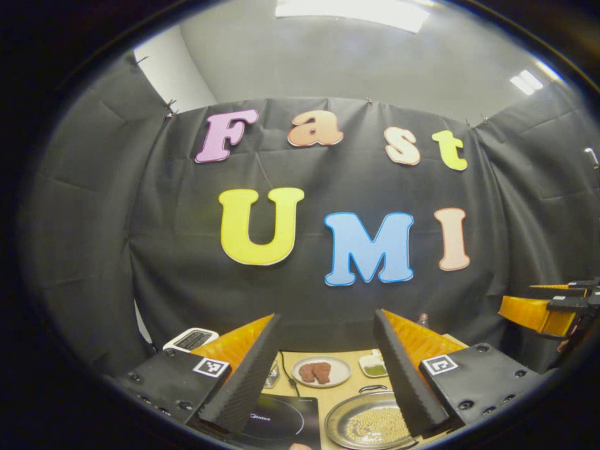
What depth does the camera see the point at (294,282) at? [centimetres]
Approximately 78.7 cm
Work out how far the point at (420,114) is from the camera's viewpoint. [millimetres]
Approximately 832 mm
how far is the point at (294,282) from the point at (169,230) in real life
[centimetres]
Approximately 66.2 cm
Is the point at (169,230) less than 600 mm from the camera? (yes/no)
No
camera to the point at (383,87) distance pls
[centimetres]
Approximately 155.7 cm
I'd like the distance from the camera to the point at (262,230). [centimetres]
Approximately 81.6 cm
